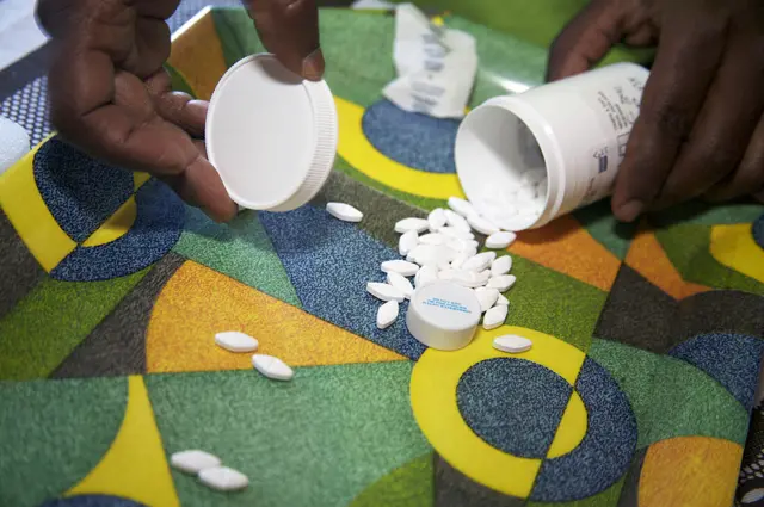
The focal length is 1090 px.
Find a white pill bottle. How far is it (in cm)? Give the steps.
Position in the image: (549, 144)
Edges: (466, 192), (647, 75)
Apparent span = √((647 − 466)² + (192 − 75)²) = 216 px
Actual span ≈ 8.6 cm
Depth = focal length × actual span ÷ apparent span = 1090 × 8.6 ÷ 216 = 43.4 cm
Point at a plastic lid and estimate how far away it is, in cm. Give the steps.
Position in the image: (271, 135)
Edges: (256, 55), (285, 210)
Apparent span = √((285 − 256)² + (210 − 55)²) = 158 px
Actual span ≈ 5.7 cm
Depth = focal length × actual span ÷ apparent span = 1090 × 5.7 ÷ 158 = 39.3 cm
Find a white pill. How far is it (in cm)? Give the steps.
Position in the image: (193, 461)
Edges: (170, 461), (220, 461)
Apparent span = 220 − 170 = 50 px
Actual span ≈ 1.6 cm
Depth = focal length × actual span ÷ apparent span = 1090 × 1.6 ÷ 50 = 34.9 cm
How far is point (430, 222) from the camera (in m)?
0.44
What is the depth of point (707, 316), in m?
0.41
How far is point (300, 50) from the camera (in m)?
0.38
